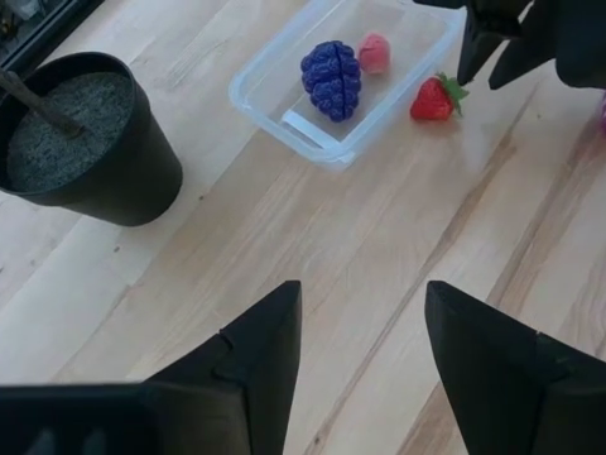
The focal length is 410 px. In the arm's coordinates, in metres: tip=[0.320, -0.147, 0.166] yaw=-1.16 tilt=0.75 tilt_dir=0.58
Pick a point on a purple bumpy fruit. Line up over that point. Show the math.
Purple bumpy fruit: at (331, 77)
Going straight down, the gripper lands at: (387, 360)
Offset right in the image ≈ -0.031 m
Offset up in the image ≈ 0.208 m
Image right, in the arm's axes = (cos(yaw), sin(yaw)) = (cos(-1.16), sin(-1.16)) = (0.399, -0.917)
Image up, in the arm's axes = (-sin(yaw), cos(yaw)) = (0.917, 0.399)
Move = offset right × image right + offset up × image up = -0.031 × (0.399, -0.917) + 0.208 × (0.917, 0.399) = (0.178, 0.111) m
New position = tip + move = (0.320, -0.147) + (0.178, 0.111) = (0.498, -0.036) m
Length of the move = √(0.178² + 0.111²) = 0.210 m
Lined up already (within 0.02 m)? 0.210 ≥ 0.02, so no
